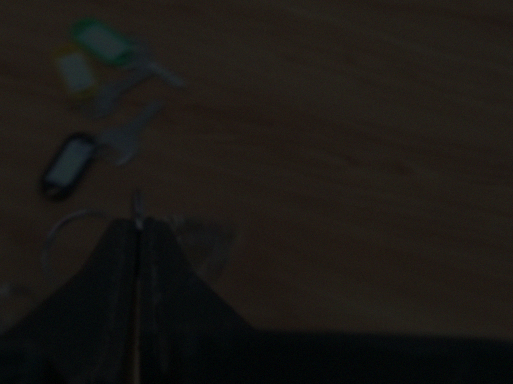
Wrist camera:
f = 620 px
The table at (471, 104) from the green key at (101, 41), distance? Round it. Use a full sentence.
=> In the real scene, the table at (471, 104) and the green key at (101, 41) are separated by 0.24 meters, point to point.
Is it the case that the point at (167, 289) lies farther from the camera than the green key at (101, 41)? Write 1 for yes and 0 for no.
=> 0
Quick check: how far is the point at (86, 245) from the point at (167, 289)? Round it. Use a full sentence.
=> The 3D distance between the point at (86, 245) and the point at (167, 289) comes to 0.25 meters.
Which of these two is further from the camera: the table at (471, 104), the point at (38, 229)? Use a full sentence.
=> Of the table at (471, 104) and the point at (38, 229), the one farther from the camera is the table at (471, 104).
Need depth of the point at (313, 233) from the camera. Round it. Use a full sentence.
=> The point at (313, 233) lies at roughly 0.36 meters from the camera.
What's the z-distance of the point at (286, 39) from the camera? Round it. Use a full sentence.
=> From the viewpoint of this photo, the point at (286, 39) is 0.42 meters away.
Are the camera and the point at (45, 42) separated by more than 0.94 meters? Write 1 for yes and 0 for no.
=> 0
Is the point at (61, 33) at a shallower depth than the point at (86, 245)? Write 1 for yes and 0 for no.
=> 0
